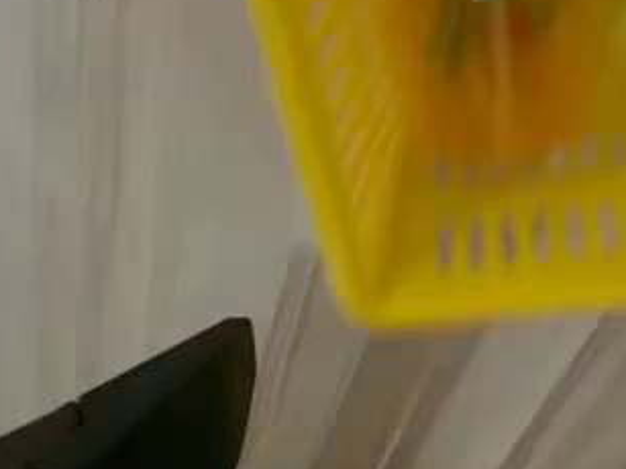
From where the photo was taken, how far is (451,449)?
0.802ft

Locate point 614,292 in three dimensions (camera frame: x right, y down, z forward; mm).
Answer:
(61, 12, 127)

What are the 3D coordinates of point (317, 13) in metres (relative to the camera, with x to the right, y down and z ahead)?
(0.001, -0.038, 0.115)

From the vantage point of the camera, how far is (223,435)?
95 millimetres

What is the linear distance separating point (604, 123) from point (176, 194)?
0.385ft

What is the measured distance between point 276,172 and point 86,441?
0.12 metres

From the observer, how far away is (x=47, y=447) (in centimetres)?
6.8

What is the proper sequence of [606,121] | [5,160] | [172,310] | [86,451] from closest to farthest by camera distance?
[86,451] → [606,121] → [5,160] → [172,310]

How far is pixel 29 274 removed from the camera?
0.22 meters

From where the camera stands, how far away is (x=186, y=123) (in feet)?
0.59

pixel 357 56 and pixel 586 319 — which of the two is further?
pixel 586 319

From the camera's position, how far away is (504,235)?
0.453ft

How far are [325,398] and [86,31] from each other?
14.0cm

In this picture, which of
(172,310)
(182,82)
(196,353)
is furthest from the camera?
(172,310)

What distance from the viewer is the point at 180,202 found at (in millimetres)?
196

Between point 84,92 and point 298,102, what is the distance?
91 mm

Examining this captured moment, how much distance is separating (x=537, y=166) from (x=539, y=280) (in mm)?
35

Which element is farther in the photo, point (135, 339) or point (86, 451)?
point (135, 339)

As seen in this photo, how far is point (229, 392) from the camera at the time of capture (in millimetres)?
97

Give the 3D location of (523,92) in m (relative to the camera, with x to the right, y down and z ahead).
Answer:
(0.051, -0.034, 0.155)

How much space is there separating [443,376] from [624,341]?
0.06 metres

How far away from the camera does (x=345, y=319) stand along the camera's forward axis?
0.21 m

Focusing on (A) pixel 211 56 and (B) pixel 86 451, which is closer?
(B) pixel 86 451
